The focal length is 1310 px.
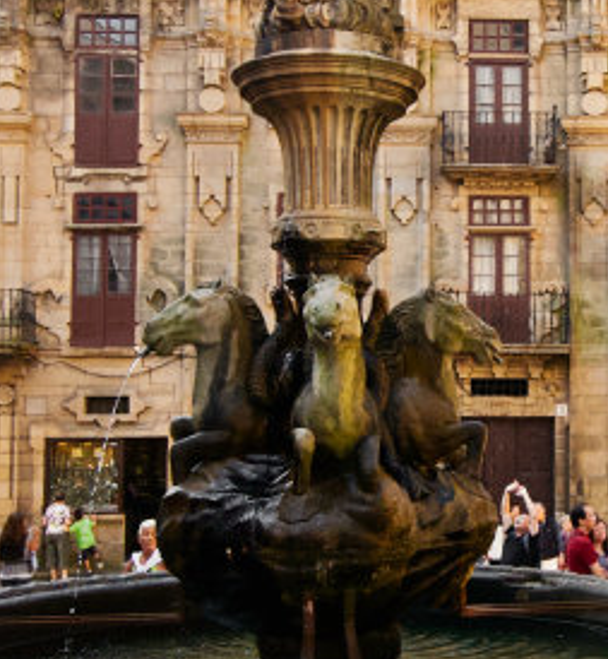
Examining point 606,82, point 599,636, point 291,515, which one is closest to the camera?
point 291,515

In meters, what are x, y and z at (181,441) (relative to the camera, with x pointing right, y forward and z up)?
(-0.65, 7.29, -0.60)

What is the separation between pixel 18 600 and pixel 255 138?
17.3 meters

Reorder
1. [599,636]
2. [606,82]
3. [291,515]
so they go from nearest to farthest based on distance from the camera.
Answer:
[291,515]
[599,636]
[606,82]

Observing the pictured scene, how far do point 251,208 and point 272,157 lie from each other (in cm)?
106

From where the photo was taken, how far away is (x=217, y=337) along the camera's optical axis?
24.2 ft

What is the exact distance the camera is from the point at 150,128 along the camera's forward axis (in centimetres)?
2571

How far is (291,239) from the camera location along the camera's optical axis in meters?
7.61

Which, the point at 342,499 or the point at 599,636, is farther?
the point at 599,636

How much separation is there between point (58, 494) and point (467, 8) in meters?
12.0

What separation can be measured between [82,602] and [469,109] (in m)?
17.1

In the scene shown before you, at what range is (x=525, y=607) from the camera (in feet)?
23.1

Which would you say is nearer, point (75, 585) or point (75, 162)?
point (75, 585)

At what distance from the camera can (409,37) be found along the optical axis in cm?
2456

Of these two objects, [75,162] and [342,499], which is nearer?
[342,499]

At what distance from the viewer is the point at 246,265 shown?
83.1 ft

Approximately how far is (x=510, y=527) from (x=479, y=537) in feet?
26.1

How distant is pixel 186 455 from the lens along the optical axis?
722 centimetres

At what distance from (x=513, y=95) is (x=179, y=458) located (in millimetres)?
19142

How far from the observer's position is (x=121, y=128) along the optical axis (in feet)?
84.7

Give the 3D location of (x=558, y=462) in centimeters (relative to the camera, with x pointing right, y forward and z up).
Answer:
(474, 2423, -249)

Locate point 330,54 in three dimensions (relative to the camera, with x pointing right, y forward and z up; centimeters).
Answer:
(15, 756, 159)

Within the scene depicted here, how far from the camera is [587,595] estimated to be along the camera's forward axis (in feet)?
30.5
